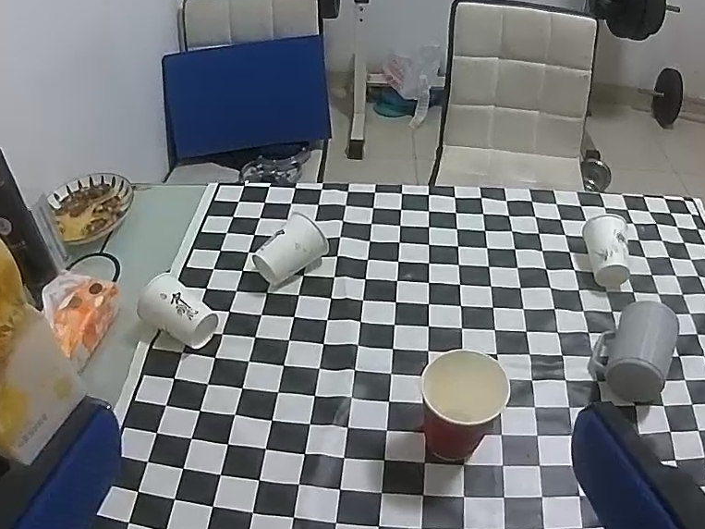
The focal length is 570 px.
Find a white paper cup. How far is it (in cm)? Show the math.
Location: (300, 245)
Opposite edges: (261, 275), (317, 227)
Size in the image = sqrt((317 - 261)^2 + (275 - 227)^2) = 74 px
True size ≈ 10.0 cm
Depth = focal length * true size / size in the image = 570 * 10.0 / 74 = 77.0 cm
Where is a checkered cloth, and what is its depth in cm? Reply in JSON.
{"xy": [280, 509], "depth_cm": 54.5}
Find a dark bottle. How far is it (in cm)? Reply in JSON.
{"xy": [7, 212], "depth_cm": 63.5}
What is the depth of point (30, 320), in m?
0.55
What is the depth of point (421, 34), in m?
2.42
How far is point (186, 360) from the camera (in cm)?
68.9
